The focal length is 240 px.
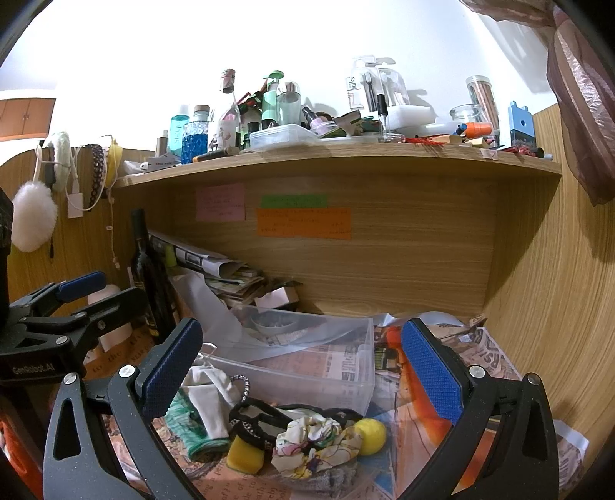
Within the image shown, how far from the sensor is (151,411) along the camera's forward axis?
54 millimetres

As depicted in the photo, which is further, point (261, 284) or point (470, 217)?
point (261, 284)

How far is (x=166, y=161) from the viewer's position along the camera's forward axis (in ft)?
1.180

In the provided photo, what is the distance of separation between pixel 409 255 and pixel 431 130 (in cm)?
26.3

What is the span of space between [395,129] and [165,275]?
1.453 ft

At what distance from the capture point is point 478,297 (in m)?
0.406

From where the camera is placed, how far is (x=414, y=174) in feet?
1.297

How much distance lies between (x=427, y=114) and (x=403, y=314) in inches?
15.45

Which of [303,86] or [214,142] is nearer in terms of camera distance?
[214,142]

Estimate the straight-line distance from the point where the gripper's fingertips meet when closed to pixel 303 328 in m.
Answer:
0.333

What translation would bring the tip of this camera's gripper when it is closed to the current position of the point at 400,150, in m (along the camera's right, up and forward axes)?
(0.102, 0.145, 0.086)

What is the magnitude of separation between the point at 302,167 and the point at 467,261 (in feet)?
1.224

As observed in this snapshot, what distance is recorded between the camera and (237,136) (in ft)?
1.048

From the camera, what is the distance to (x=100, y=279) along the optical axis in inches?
6.55

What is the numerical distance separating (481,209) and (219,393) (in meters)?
0.548

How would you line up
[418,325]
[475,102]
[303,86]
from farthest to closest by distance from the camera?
[303,86] → [475,102] → [418,325]

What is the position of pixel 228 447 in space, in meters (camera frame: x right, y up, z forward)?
(-0.083, -0.221, 0.196)

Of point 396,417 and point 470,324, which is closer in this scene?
point 396,417

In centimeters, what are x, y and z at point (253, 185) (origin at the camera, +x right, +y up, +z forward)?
(-10.5, 15.2, 50.2)

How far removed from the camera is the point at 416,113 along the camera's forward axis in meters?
0.246

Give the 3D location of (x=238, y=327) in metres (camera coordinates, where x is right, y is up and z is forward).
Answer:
(-0.128, -0.146, 0.454)

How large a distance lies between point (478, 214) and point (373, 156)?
12.24 inches

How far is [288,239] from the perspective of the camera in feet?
1.671

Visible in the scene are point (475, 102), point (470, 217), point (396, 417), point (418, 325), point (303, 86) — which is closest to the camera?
point (418, 325)

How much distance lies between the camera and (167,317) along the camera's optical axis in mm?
390

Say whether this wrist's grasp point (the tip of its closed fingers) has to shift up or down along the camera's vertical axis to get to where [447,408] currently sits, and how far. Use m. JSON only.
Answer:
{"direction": "down", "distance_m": 0.017}

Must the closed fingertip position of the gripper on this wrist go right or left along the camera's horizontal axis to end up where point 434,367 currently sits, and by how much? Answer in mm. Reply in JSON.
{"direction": "right", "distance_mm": 50}
